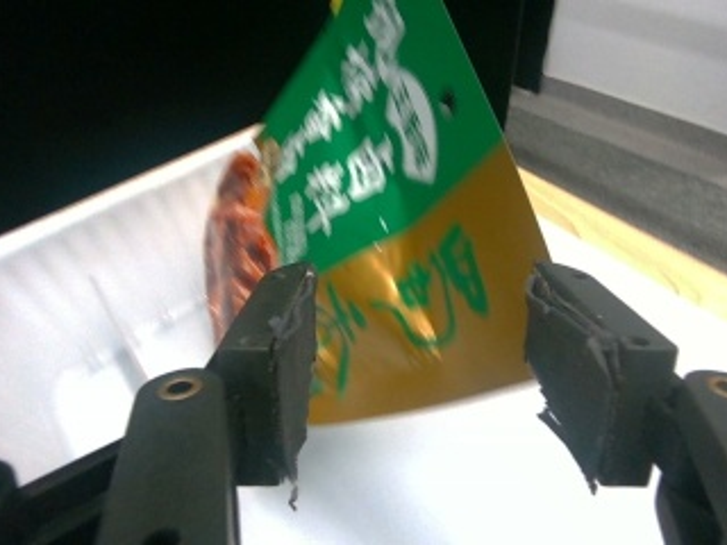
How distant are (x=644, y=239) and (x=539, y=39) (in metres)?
1.58

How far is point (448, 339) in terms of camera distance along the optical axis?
0.572ft

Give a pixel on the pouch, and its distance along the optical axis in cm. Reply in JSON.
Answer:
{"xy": [400, 282], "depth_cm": 18.6}

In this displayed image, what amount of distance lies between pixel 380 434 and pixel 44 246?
0.21 metres

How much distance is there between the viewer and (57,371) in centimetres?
31.1

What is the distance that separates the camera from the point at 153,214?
0.30 metres

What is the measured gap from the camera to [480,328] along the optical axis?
0.541 feet

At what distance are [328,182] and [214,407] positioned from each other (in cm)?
16.1

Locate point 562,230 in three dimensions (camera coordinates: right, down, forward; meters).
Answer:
(0.150, -0.032, 0.366)

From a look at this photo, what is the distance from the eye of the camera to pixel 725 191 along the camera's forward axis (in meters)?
1.33

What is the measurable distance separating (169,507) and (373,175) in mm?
159

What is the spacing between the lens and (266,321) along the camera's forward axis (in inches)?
3.12

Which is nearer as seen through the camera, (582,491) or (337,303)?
(337,303)

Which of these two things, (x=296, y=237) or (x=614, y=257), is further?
(x=614, y=257)

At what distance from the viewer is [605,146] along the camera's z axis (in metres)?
1.54

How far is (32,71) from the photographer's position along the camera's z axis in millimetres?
1048

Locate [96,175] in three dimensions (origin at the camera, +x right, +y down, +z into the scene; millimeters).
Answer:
(-668, -242, 1256)

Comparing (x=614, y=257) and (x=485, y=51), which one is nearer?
(x=614, y=257)
